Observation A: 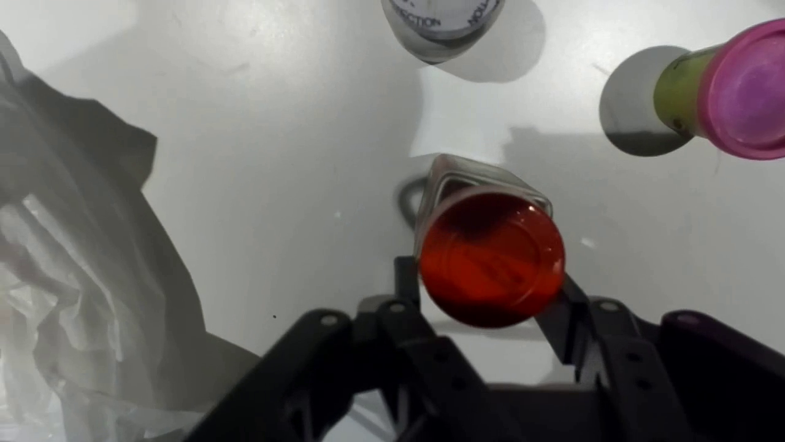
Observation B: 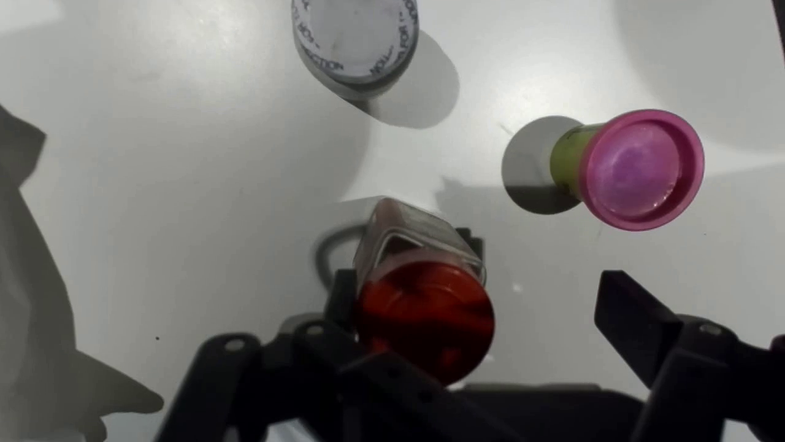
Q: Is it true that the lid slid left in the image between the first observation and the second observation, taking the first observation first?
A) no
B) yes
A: A
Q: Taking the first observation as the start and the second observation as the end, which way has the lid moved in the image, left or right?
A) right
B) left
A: A
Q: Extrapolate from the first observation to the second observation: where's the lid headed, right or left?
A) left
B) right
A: B
